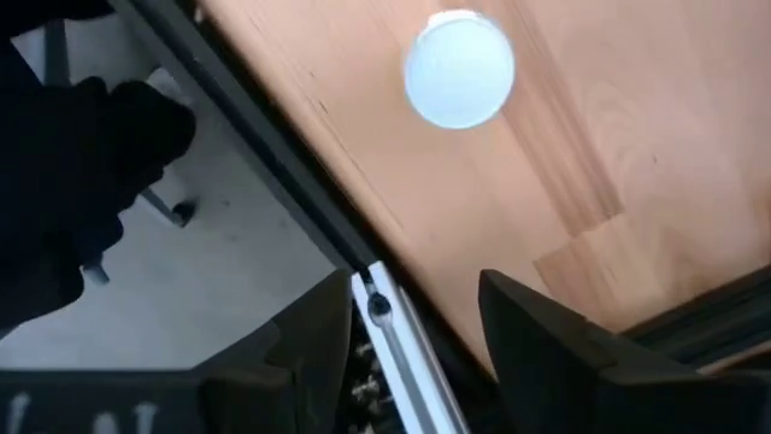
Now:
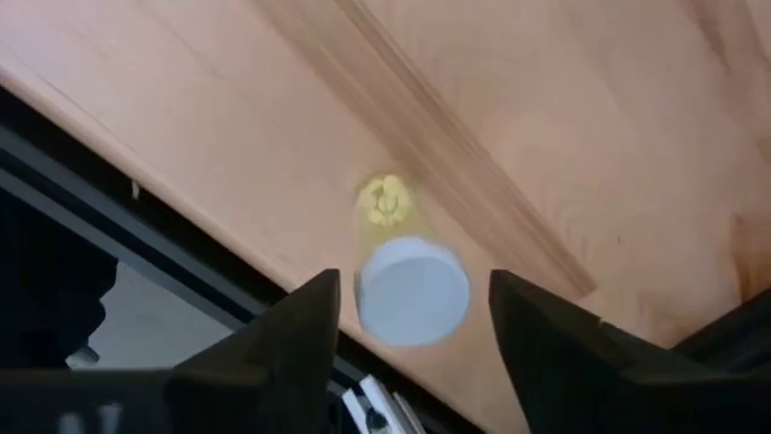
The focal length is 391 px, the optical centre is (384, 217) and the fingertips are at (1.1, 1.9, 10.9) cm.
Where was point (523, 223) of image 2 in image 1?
[560, 118]
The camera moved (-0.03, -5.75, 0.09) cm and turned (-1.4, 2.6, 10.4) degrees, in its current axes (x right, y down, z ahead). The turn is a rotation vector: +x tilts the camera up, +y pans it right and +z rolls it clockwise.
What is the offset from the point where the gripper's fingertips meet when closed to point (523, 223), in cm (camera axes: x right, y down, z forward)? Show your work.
Match in image 1: (560, 118)
Lens distortion: small
Corrected for the turn = (560, 118) rotated by (1.4, -2.6, -10.4) degrees = (519, 81)
Parallax in y = 81 − 223 = -142 px
Pixels from centre = 81 − 217 = -136 px
Depth = (focal length × move down − pixels from centre × move ahead) ÷ parallax = (391 × (-5.75) − (-136) × 0.09) ÷ (-142) = (-2248.25 − (-12.24)) ÷ (-142) = -2236.01 ÷ (-142) = 15.7 cm
Right of the camera = (x − centre x) × depth ÷ focal length = (523 − 384) × 15.7 ÷ 391 = 5.6 cm
Down from the camera = (y − centre y) × depth ÷ focal length = (223 − 217) × 15.7 ÷ 391 = 0.2 cm
Offset = (right, down, depth) − fingertips = (5.6, 0.2, 15.7) − (1.1, 1.9, 10.9) = (4.5, -1.7, 4.8) cm
Between the fingers? no
